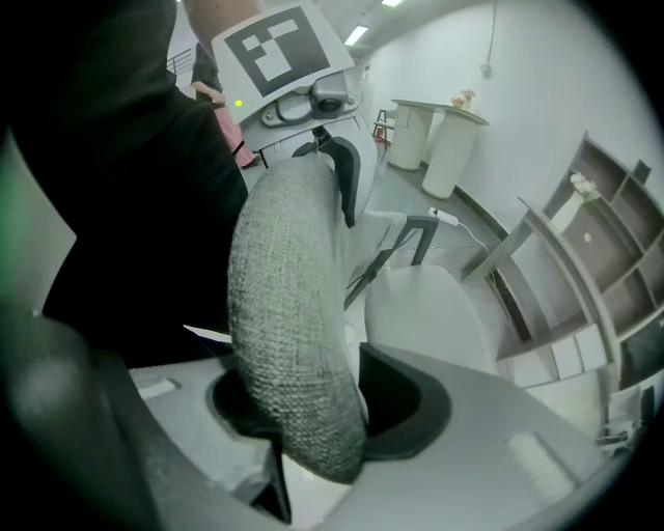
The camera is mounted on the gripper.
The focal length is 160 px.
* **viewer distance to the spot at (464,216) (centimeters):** 106.9
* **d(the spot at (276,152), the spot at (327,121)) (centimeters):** 5.4
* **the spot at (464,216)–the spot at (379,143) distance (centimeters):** 221.2
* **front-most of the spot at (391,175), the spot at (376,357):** spot at (376,357)
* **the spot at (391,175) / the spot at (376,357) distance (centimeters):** 179.1
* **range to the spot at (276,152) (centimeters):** 12.1
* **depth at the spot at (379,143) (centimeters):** 235.0
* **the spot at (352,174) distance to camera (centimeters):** 14.6
